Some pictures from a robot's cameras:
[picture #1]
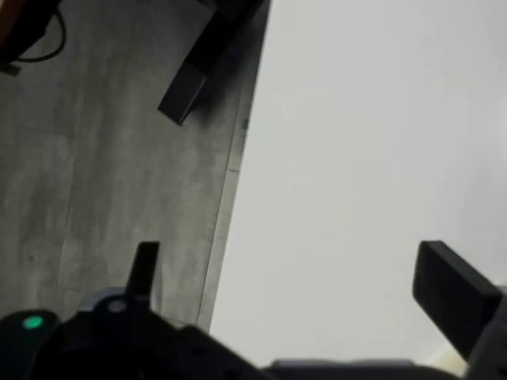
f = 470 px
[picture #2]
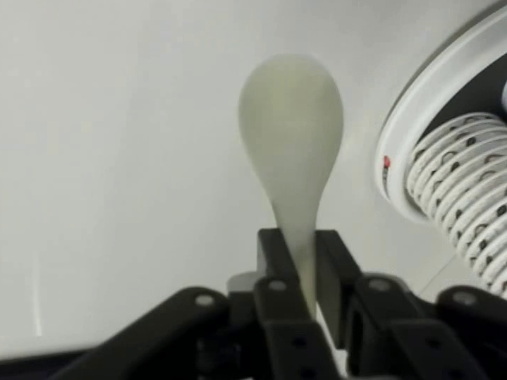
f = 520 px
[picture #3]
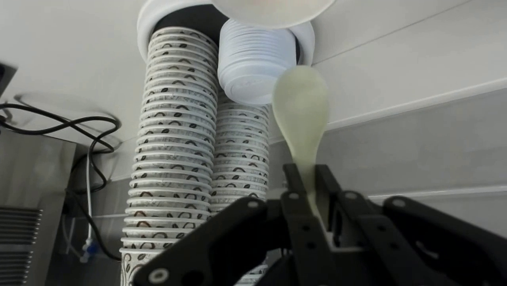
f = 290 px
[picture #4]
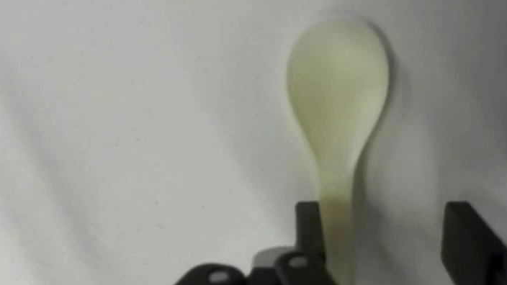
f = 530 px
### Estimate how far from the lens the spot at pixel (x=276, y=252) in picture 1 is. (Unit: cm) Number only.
37.4

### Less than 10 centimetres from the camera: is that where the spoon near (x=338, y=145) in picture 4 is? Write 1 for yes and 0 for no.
0

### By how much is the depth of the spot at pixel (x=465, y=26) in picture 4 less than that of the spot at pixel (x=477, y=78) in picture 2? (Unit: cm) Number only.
19.9

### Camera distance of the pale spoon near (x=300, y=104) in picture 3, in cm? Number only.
17.2

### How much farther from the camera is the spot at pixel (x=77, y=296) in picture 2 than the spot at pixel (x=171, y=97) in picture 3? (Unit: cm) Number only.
12.8

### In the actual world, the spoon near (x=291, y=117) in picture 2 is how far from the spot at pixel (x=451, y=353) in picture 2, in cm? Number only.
9.8

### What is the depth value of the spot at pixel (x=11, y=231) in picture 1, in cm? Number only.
141.0

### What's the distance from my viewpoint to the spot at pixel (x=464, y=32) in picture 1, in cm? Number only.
33.8

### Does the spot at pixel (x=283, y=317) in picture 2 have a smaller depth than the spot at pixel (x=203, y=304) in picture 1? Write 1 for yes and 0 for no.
1

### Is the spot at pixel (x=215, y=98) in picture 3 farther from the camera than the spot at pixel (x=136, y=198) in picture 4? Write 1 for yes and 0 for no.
1

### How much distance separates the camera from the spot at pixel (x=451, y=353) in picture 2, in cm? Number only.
9.7

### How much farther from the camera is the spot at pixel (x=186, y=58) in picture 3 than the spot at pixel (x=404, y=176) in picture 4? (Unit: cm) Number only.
16.2

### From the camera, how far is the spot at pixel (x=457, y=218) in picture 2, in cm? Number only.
39.4

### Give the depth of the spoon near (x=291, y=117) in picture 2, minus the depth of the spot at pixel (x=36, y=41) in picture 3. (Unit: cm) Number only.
-24.6

